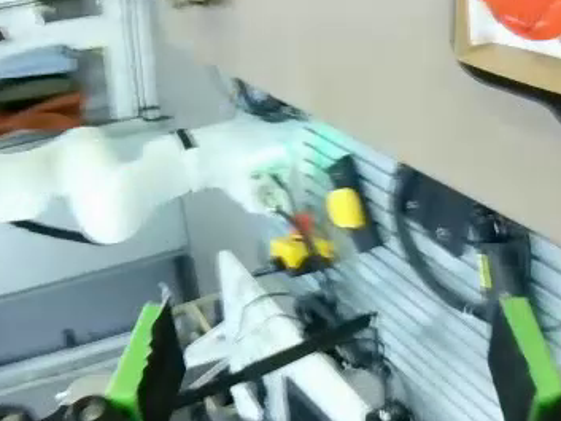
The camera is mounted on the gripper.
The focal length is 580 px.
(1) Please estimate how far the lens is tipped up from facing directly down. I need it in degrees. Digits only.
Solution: 67
